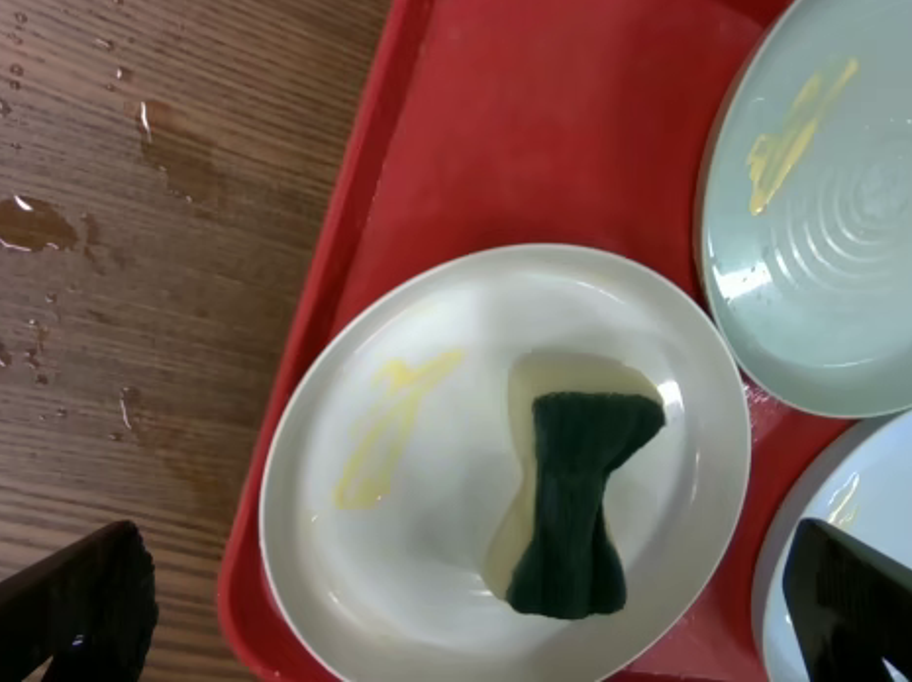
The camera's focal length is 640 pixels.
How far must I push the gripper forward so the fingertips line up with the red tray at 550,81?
Approximately 0.164 meters.
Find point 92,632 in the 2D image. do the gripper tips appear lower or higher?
Higher.
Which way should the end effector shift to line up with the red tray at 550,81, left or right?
Right.
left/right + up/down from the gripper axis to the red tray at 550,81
Right 0.028 meters, up 0.053 meters.
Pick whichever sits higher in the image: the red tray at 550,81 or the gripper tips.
The red tray at 550,81.
